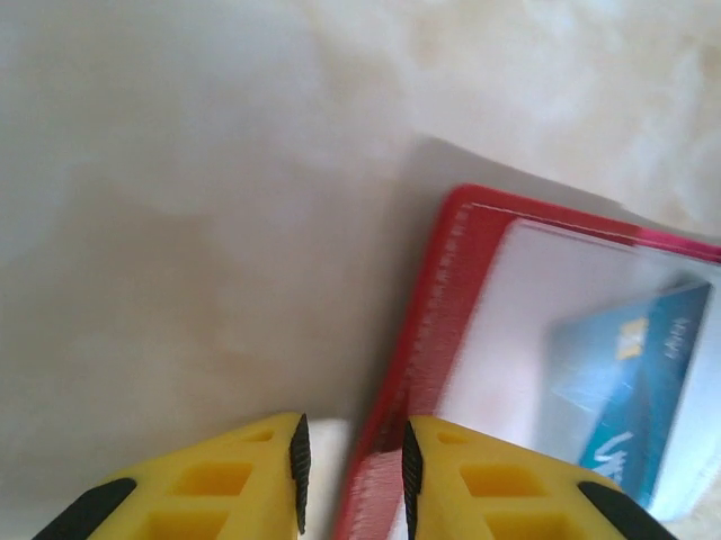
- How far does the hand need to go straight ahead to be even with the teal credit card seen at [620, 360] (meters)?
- Estimated 0.032 meters.
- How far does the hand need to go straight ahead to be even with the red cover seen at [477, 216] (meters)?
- Estimated 0.015 meters.
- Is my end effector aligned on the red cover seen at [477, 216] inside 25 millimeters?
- No.
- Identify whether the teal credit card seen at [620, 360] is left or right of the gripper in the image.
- Should be right.
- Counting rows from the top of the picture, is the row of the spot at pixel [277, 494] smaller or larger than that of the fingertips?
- The row number is larger for the spot at pixel [277, 494].
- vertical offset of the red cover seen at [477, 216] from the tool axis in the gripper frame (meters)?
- Move the gripper 0.044 meters up.
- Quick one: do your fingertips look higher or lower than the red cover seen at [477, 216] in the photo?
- In the photo, the fingertips appear lower than the red cover seen at [477, 216].
